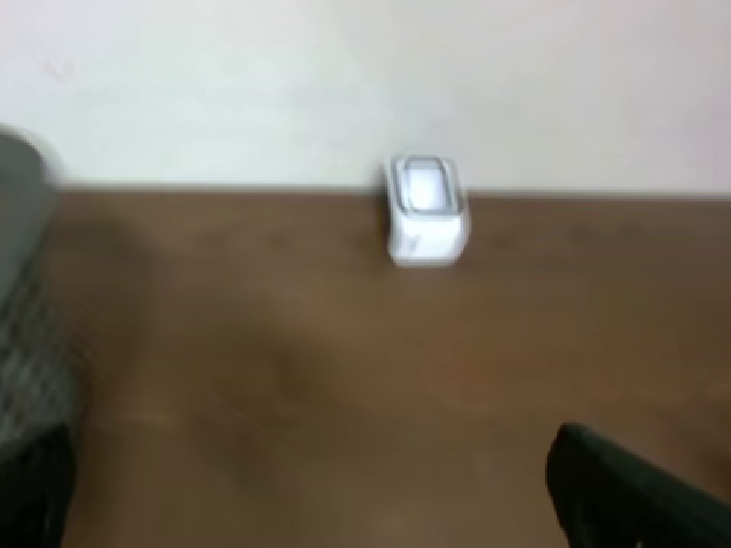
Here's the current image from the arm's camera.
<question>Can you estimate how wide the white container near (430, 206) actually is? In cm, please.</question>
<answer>Roughly 10.0 centimeters.</answer>
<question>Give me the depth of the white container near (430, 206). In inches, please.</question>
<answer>Roughly 24.7 inches.</answer>
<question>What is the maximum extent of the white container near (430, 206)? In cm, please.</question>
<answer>Roughly 14.3 centimeters.</answer>
